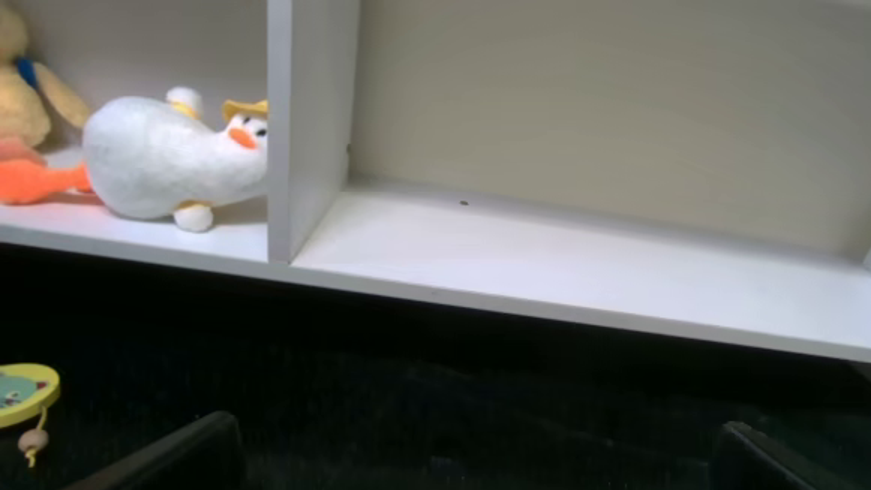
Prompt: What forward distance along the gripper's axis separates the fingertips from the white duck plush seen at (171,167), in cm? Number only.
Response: 22.3

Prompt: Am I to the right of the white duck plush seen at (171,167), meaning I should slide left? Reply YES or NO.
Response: YES.

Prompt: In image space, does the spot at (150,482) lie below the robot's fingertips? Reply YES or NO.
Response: YES.

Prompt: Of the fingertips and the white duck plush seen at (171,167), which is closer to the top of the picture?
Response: The white duck plush seen at (171,167).

